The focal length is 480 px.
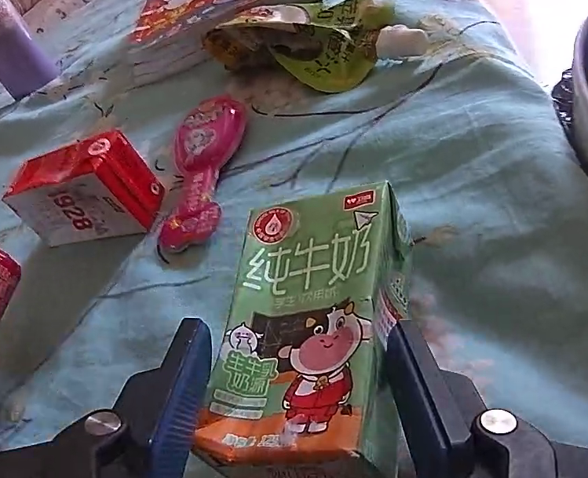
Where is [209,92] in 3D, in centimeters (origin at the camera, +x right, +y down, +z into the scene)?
(-5.6, -9.6, 30.4)

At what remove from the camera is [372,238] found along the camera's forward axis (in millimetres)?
130

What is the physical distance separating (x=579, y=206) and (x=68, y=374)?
0.725ft

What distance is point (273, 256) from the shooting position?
141 millimetres

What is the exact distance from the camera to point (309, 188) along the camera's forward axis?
0.22 m

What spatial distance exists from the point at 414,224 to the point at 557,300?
63 millimetres

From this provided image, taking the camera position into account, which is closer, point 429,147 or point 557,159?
point 557,159

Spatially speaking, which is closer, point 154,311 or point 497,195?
point 497,195

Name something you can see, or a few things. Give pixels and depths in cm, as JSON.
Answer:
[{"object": "green milk carton", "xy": [317, 280], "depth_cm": 12.9}, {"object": "red-and-white carton", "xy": [85, 190], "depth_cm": 22.5}, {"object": "crumpled green pouch", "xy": [309, 45], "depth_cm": 26.6}, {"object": "pink wrapper", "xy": [207, 155], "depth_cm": 24.4}]

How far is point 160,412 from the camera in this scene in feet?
0.28

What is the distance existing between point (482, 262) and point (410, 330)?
0.06 m

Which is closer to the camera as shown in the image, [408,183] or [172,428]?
[172,428]

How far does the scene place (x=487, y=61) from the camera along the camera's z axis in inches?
8.09

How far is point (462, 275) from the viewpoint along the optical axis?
0.517 ft

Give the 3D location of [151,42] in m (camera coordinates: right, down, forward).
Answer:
(-0.107, -0.145, 0.330)

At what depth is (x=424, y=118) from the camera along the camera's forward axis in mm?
207

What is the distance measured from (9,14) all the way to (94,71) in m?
0.13

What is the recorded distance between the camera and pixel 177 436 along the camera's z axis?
0.292ft
